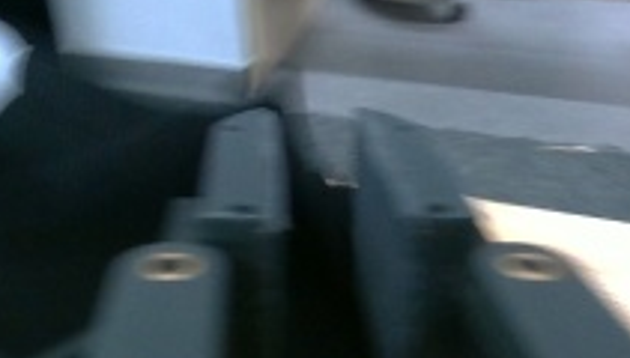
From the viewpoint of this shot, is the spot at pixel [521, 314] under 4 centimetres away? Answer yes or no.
no

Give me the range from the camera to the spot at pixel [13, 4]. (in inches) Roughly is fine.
59 inches

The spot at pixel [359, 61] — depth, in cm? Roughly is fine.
180 centimetres

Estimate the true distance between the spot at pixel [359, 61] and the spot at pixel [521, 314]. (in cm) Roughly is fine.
177 centimetres

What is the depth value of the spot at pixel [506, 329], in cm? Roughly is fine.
7 centimetres

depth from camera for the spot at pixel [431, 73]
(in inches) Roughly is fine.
68 inches

